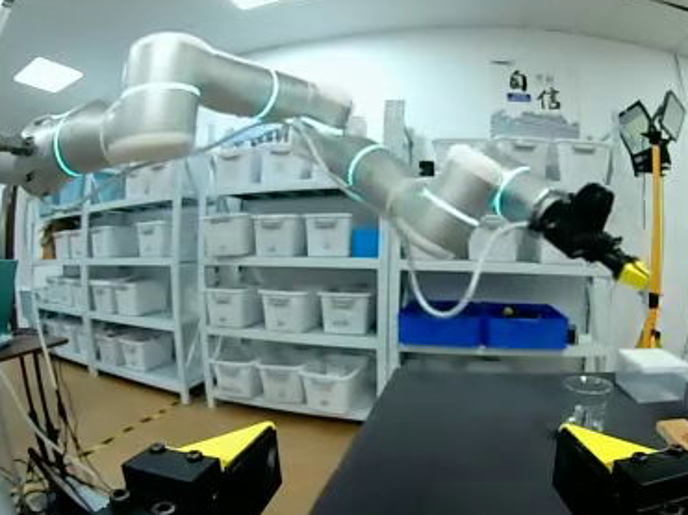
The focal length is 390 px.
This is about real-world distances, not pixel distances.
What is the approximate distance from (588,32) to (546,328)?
211.8 cm

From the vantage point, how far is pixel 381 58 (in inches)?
99.20

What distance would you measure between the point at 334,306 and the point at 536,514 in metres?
1.846

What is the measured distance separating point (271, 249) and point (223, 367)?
0.782m

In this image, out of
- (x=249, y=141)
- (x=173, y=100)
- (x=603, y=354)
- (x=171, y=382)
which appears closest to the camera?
(x=173, y=100)

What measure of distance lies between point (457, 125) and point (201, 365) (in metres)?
2.386

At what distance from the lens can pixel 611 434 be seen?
0.396 meters

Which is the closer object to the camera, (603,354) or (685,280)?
(603,354)

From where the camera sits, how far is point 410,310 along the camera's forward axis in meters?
2.132

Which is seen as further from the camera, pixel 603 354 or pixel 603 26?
pixel 603 26

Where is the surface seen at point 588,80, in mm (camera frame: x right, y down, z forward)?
(1567, -1255, 2068)

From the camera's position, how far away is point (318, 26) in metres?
2.549

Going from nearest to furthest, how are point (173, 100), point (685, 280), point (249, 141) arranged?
1. point (173, 100)
2. point (685, 280)
3. point (249, 141)

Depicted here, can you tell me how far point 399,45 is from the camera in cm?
247.8

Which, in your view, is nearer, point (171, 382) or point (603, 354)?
point (603, 354)

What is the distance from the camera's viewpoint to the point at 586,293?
206.2 cm

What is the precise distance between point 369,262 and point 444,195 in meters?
1.418

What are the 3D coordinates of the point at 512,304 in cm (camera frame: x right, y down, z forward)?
(102.3, 28.2, 221.9)

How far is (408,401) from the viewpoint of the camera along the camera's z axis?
1.964 feet

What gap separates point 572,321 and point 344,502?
7.529 feet

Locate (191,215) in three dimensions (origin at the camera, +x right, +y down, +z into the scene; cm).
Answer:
(-107.0, -30.1, 258.8)

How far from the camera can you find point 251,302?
232.8cm

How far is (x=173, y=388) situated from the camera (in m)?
2.440
